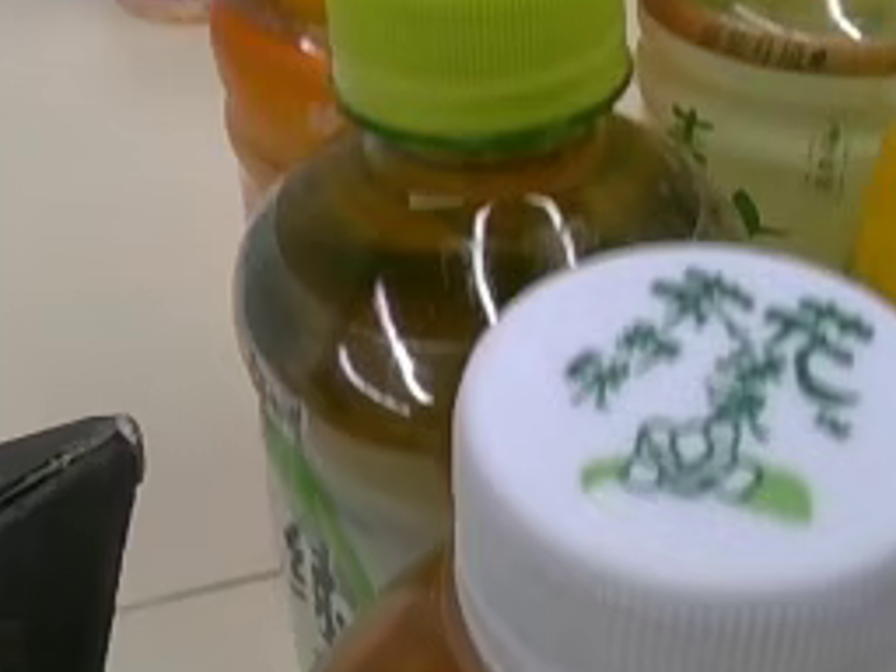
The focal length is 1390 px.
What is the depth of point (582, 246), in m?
0.140
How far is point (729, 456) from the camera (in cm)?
7.9
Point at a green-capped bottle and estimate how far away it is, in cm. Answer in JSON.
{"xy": [495, 169], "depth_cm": 13.7}
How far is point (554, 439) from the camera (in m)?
0.080
